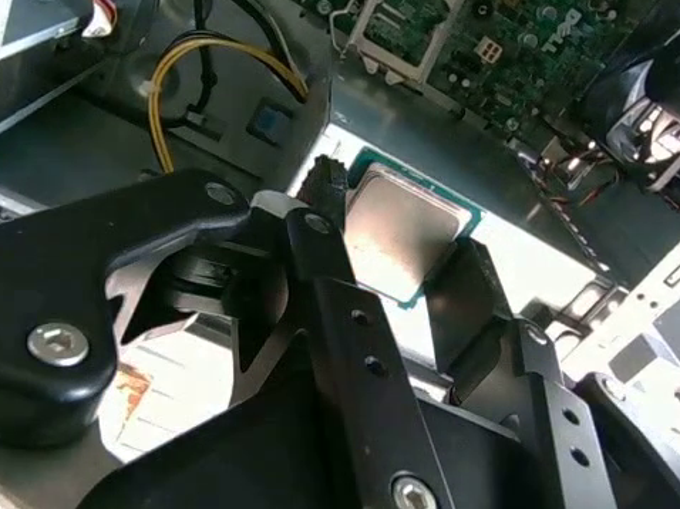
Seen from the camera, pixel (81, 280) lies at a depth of 3 in.
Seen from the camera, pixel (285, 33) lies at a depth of 13 in.
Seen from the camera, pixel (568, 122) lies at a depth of 12 in.
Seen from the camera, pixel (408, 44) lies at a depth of 13 in.
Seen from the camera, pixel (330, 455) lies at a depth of 3 in.
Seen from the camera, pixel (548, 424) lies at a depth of 4 in.
